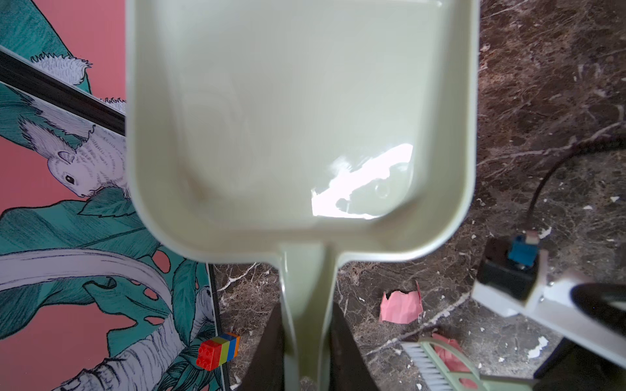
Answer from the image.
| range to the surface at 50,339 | 280 mm |
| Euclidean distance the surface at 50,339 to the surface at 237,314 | 254 mm |
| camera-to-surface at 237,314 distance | 441 mm |
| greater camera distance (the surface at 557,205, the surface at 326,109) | The surface at 557,205 |
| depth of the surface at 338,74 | 75 mm |
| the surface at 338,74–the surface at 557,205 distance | 404 mm |
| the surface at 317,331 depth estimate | 73 mm |
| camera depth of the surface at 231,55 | 74 mm |
